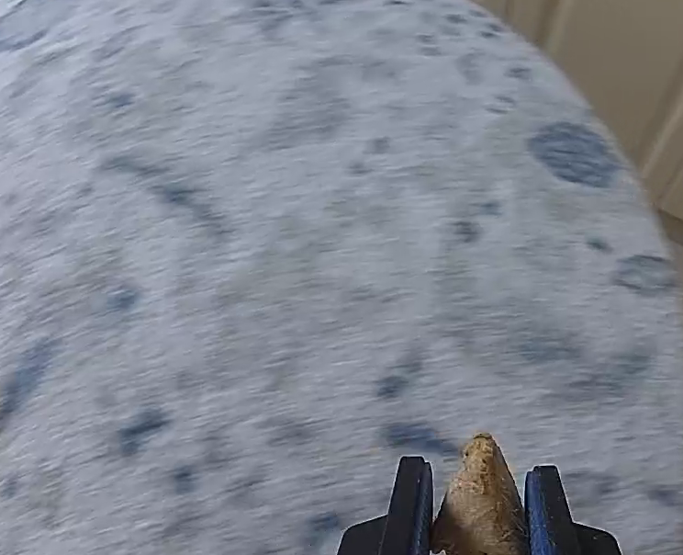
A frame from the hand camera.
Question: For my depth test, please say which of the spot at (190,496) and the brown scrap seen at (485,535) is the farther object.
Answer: the spot at (190,496)

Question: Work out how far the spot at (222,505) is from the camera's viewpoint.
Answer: 162 mm

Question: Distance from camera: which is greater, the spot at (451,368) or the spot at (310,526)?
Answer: the spot at (451,368)

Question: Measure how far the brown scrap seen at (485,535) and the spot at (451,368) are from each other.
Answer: 85 mm

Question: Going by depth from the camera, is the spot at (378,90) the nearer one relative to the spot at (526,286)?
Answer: no

